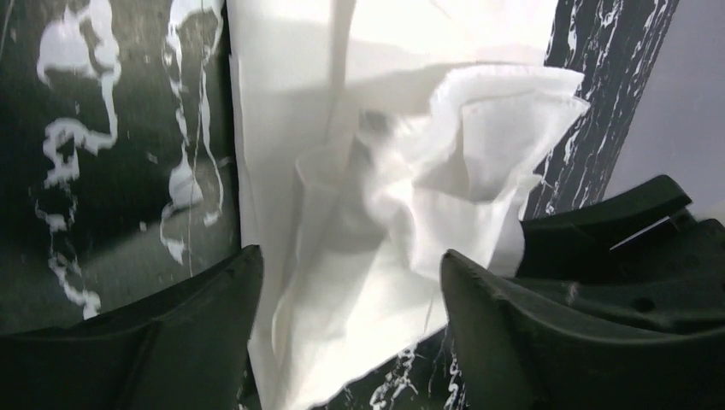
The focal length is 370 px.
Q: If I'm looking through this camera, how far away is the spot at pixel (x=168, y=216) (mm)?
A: 158 mm.
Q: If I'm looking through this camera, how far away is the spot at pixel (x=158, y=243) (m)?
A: 0.159 m.
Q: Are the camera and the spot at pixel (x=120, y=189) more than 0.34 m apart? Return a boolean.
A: False
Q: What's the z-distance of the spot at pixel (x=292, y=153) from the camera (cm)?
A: 17.0 cm.
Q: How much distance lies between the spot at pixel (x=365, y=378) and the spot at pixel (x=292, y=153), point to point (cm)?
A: 23.5 cm.
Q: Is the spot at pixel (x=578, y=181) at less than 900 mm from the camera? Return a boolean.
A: True
